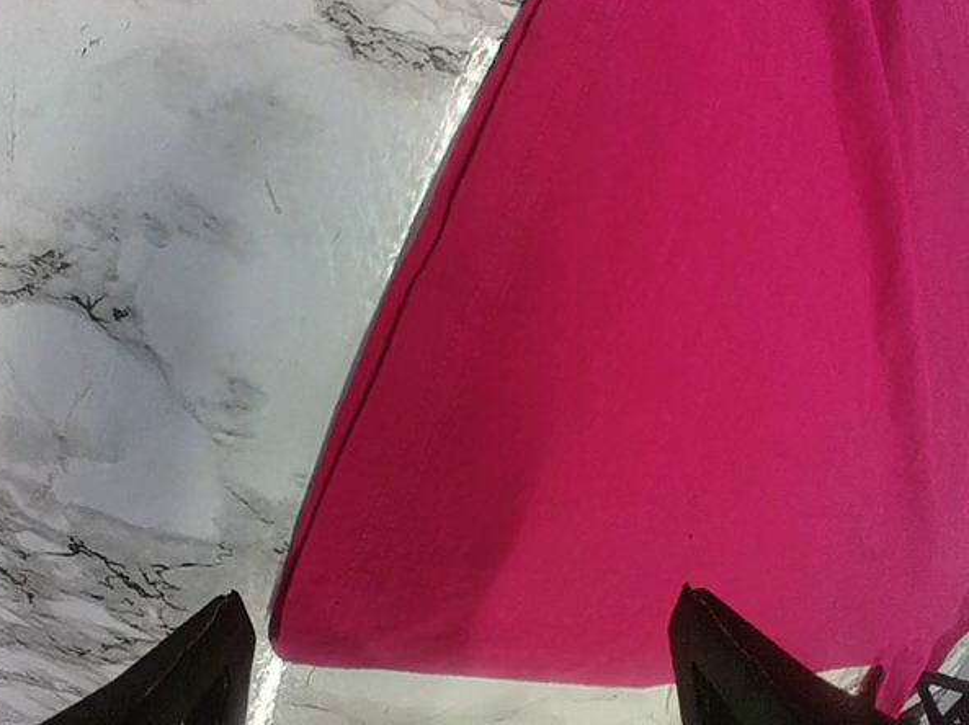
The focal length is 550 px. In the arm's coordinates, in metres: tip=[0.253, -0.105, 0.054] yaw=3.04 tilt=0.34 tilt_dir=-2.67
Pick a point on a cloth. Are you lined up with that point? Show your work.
Cloth: at (665, 358)
Going straight down, the gripper lands at: (409, 510)
Offset right in the image: about 0.075 m
Offset up in the image: about 0.033 m
Image right, in the arm's axes = (cos(yaw), sin(yaw)) = (cos(3.04), sin(3.04)) = (-0.995, 0.101)
Image up, in the arm's axes = (-sin(yaw), cos(yaw)) = (-0.101, -0.995)
Move = offset right * image right + offset up * image up = 0.075 * (-0.995, 0.101) + 0.033 * (-0.101, -0.995) = (-0.078, -0.025) m
New position = tip + move = (0.253, -0.105) + (-0.078, -0.025) = (0.175, -0.130) m
Length of the move = sqrt((-0.078)^2 + (-0.025)^2) = 0.082 m
Lined up (within 0.02 m)? 0.082 >= 0.02, so no
